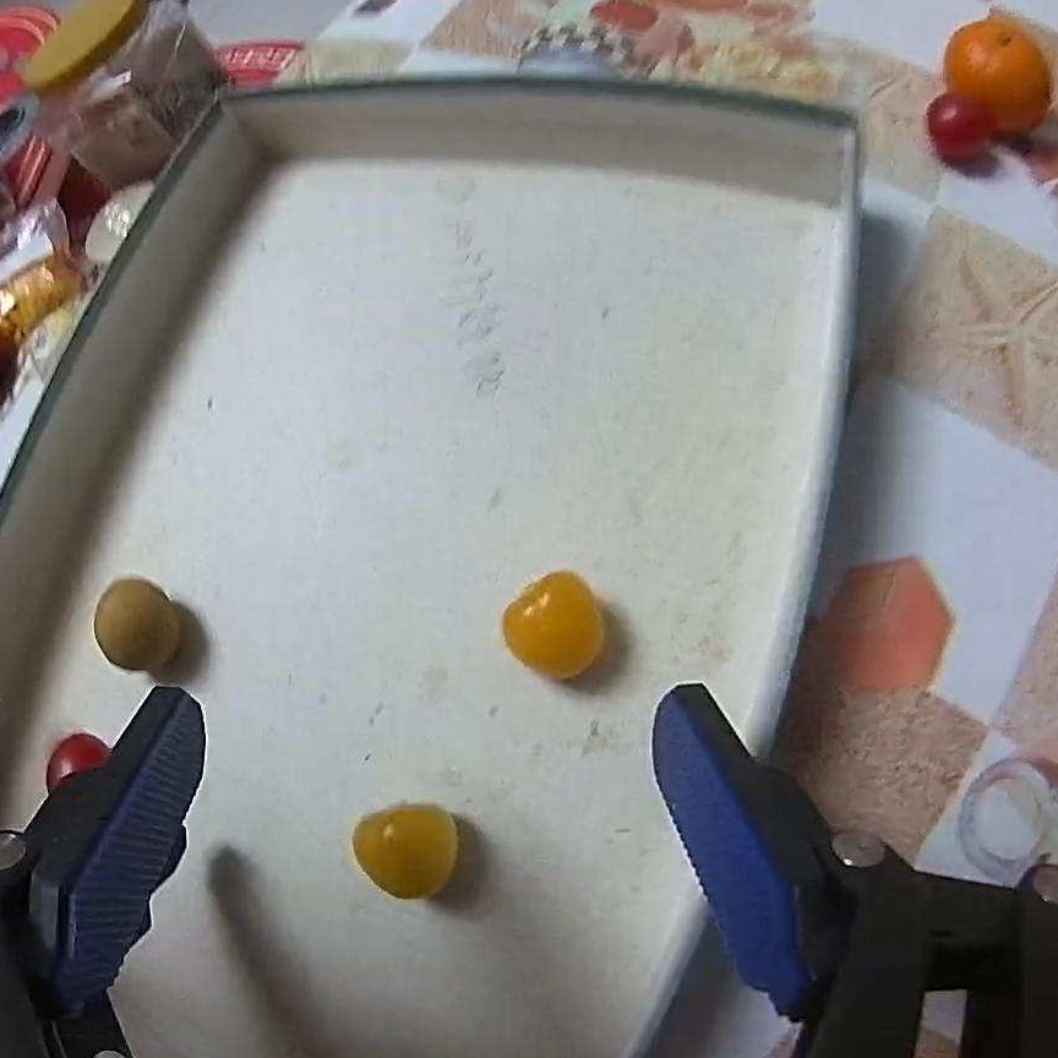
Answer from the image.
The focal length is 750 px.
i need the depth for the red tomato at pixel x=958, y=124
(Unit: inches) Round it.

It's 6 in away.

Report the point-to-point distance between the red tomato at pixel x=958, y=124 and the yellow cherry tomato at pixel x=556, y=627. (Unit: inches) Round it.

Close to 7 in.

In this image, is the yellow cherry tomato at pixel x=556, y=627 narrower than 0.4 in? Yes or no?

No.

